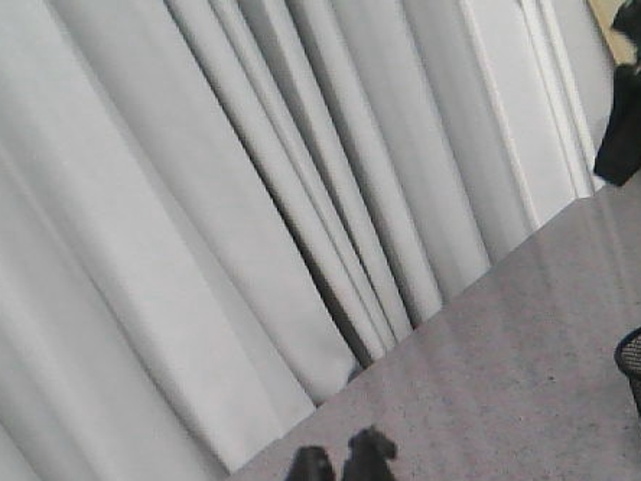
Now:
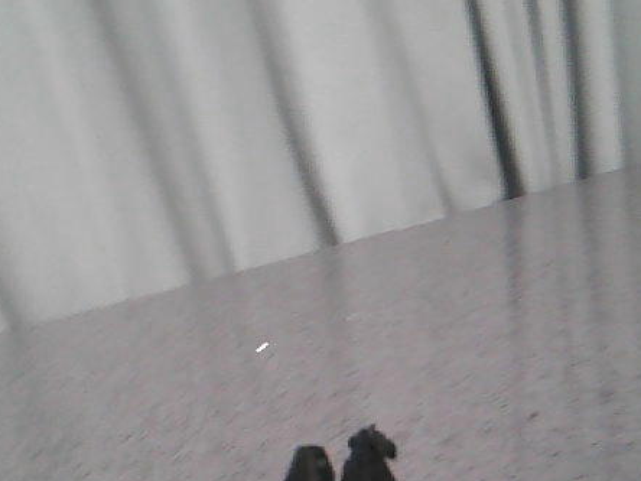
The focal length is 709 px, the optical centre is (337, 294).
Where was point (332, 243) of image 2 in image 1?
[225, 476]
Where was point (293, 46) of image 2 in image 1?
[141, 324]
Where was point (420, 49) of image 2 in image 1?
[251, 276]
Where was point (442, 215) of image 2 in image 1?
[312, 409]
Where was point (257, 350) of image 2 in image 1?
out of view
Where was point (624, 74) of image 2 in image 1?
[422, 229]
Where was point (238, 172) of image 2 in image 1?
[122, 455]
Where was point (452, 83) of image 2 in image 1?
[286, 292]
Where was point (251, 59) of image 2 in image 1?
[106, 350]
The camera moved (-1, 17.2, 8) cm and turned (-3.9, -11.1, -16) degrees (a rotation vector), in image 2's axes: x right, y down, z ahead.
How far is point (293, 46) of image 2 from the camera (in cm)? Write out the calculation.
Match in image 1: (141, 324)
Lens distortion: small
Corrected for the turn = (141, 324) rotated by (3.9, 11.1, 16) degrees = (287, 241)
Parallax in y = 241 - 46 = 195 px
Pixels from centre = 241 - 294 = -53 px
Depth = (focal length * move down - pixels from centre * move ahead) / parallax = (709 * 17.2 - (-53) * 8) / 195 = (12194.8 - (-424)) / 195 = 12618.8 / 195 = 64.7 cm
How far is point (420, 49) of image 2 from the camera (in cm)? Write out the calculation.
Match in image 1: (251, 276)
Lens distortion: small
Corrected for the turn = (251, 276) rotated by (3.9, 11.1, 16) degrees = (402, 224)
Parallax in y = 224 - 49 = 175 px
Pixels from centre = 224 - 294 = -70 px
Depth = (focal length * move down - pixels from centre * move ahead) / parallax = (709 * 17.2 - (-70) * 8) / 175 = (12194.8 - (-560)) / 175 = 12754.8 / 175 = 72.9 cm
